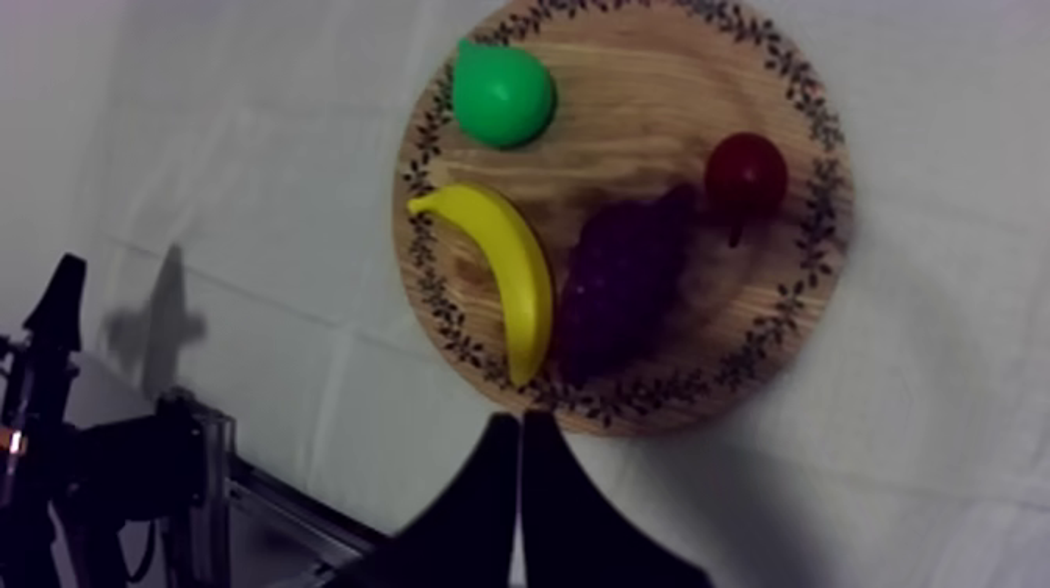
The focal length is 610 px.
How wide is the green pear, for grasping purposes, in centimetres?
My estimate is 6.6 cm.
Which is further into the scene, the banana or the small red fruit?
The banana is the more distant one.
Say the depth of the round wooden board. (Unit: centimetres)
It's roughly 37.7 cm from the lens.
